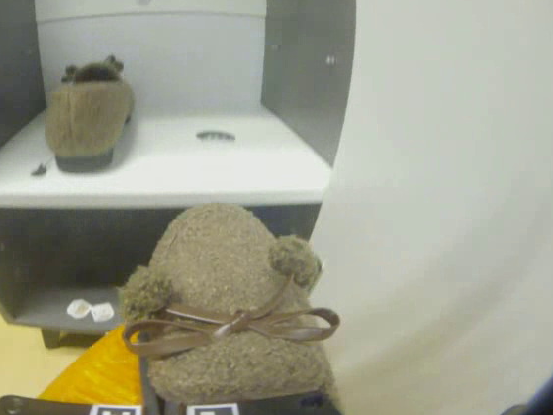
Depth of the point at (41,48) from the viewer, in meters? 0.327 meters
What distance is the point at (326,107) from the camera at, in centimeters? 30.4 centimeters
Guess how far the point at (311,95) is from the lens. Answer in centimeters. 33.3 centimeters
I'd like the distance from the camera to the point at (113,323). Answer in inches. 12.4 inches
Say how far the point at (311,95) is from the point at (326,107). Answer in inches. 1.6 inches
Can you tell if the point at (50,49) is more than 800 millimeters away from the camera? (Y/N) N
